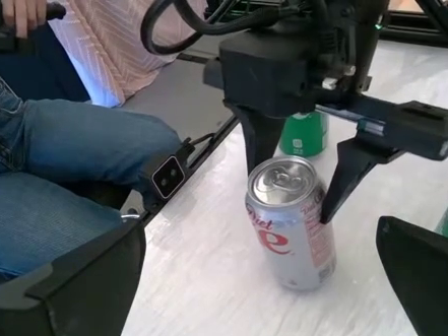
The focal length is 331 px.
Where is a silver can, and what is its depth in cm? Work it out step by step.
Pixel: (292, 233)
Edges: (255, 230), (319, 219)
Apparent size = √((319 - 255)² + (230 - 219)²) = 65 px
Actual size ≈ 4.9 cm
Distance from the camera = focal length × actual size / apparent size = 331 × 4.9 / 65 = 25.0 cm
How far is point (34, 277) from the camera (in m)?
0.068
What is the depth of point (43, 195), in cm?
62.9
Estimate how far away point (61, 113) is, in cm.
73.1
